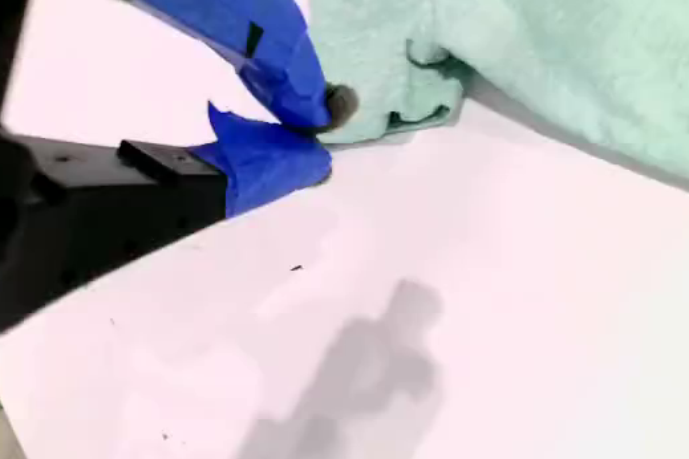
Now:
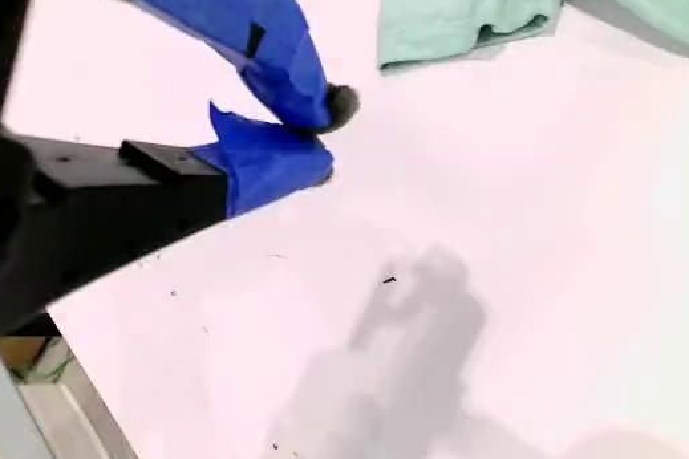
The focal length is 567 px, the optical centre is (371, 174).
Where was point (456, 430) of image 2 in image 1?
[317, 404]
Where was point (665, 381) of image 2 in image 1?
[499, 346]
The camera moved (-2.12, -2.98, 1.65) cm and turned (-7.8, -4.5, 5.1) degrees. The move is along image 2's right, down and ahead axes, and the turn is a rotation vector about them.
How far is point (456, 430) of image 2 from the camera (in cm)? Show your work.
In image 1: (317, 404)
Lens distortion: too large to triangulate
Depth ≈ 17.2 cm
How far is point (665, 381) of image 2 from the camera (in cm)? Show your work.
In image 1: (499, 346)
Lens distortion: too large to triangulate
Depth ≈ 14.4 cm
